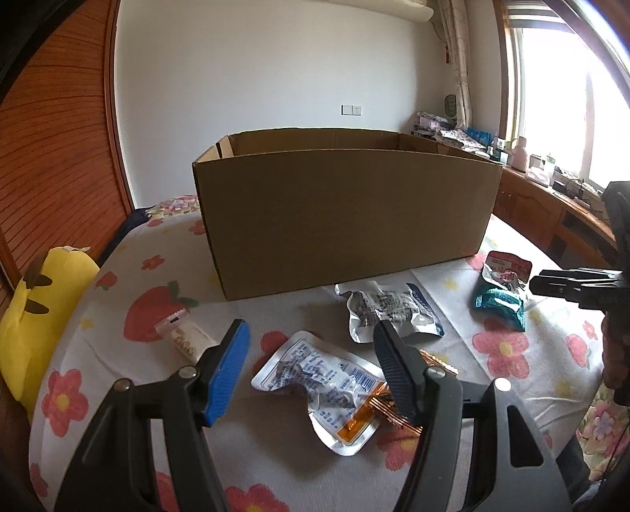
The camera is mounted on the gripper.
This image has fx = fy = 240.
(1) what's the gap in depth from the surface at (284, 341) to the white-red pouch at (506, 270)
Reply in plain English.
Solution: Close to 49 millimetres.
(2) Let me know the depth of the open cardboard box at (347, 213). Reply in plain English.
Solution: Somewhere near 180 millimetres.
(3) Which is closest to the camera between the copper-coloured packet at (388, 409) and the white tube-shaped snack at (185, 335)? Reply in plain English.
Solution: Should be the copper-coloured packet.
